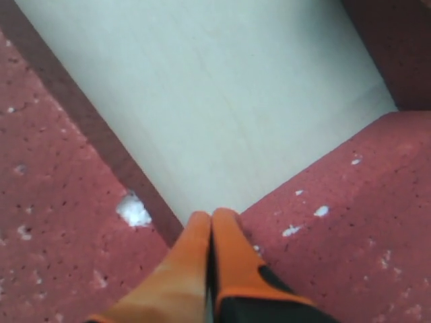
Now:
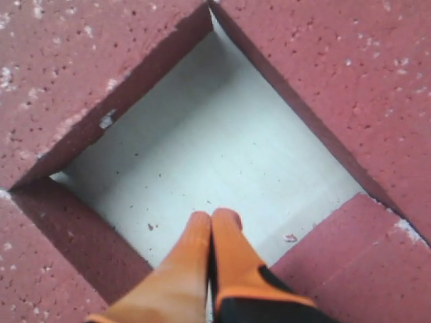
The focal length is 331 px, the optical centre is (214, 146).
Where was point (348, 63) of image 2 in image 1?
out of view
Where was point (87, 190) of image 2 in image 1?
out of view
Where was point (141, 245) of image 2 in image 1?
out of view
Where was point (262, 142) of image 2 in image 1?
out of view
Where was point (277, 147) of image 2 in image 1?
out of view
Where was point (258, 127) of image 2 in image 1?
out of view
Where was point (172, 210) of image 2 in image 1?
out of view
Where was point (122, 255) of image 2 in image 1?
out of view
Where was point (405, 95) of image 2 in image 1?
out of view
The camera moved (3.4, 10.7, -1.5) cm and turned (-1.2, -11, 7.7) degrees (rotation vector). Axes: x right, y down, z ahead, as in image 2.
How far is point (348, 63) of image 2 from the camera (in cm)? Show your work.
Match in image 1: out of view, so can't triangulate
Depth ~ 12.9 cm
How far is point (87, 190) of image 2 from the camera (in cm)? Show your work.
Match in image 1: out of view, so can't triangulate
Depth ~ 19.5 cm
